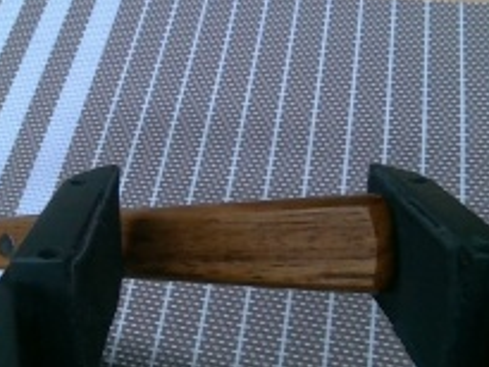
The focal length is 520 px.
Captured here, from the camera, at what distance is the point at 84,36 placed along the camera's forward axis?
0.702 feet

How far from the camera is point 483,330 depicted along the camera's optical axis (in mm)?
75

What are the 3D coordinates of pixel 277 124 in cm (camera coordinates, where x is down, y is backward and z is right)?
(-2.2, -19.2, 1.2)

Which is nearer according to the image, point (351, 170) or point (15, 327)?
point (15, 327)

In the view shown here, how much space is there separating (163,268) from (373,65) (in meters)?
0.135

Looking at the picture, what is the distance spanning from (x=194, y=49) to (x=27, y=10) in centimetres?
8.1

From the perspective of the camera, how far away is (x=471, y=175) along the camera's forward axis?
181 mm

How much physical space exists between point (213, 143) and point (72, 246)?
0.121 meters

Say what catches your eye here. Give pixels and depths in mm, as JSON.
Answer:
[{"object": "striped placemat", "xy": [271, 72], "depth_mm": 202}, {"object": "wood-handled knife", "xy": [223, 242], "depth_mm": 96}]

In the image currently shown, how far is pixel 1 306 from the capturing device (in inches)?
2.52

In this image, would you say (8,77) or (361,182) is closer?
(361,182)

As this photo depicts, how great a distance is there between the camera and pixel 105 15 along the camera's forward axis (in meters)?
0.218

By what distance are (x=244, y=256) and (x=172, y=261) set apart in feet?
0.048

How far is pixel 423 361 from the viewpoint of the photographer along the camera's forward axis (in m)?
0.082

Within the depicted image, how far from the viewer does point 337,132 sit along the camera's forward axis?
0.190 m

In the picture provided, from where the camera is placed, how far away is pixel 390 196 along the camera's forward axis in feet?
0.306

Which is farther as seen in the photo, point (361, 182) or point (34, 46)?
point (34, 46)

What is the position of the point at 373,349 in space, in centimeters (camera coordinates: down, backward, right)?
(4.9, -15.9, 3.8)
